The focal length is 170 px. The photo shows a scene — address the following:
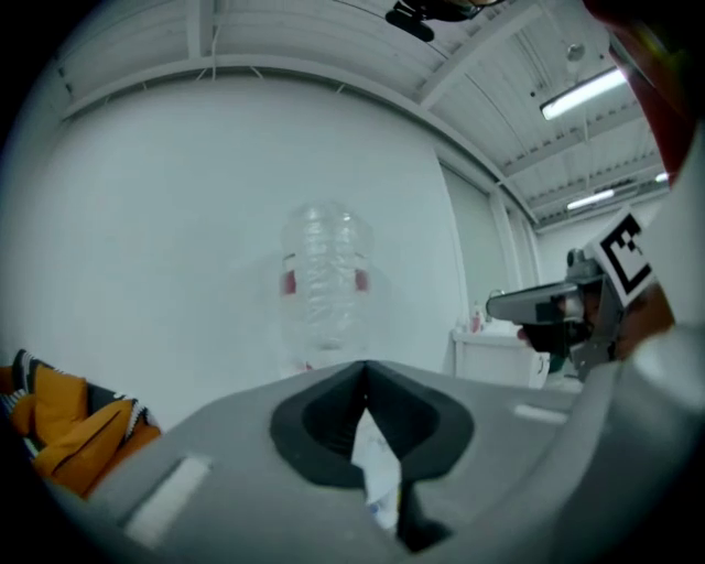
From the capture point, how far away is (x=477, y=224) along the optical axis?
1.68m

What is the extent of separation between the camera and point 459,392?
61 mm

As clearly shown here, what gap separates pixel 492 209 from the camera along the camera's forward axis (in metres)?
2.09

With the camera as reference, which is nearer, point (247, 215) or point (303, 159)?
point (247, 215)

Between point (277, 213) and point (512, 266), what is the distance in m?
2.92

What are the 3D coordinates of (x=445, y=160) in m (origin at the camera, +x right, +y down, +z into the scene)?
(1.045, -1.424, 1.593)

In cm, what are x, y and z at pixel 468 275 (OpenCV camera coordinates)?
(102.4, -3.2, 137.0)

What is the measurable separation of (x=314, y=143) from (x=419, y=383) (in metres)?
1.14

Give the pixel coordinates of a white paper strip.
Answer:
(376,468)

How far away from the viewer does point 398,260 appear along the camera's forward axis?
88.7cm

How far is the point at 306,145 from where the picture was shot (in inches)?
30.22

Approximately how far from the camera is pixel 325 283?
421 mm

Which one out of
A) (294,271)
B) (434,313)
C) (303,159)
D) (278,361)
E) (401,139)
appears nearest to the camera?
(294,271)

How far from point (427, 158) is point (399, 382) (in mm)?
1768

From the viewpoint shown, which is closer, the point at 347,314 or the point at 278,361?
the point at 347,314

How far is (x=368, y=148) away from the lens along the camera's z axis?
950 mm

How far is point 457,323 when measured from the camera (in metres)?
1.05

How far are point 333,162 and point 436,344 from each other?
1.23 meters
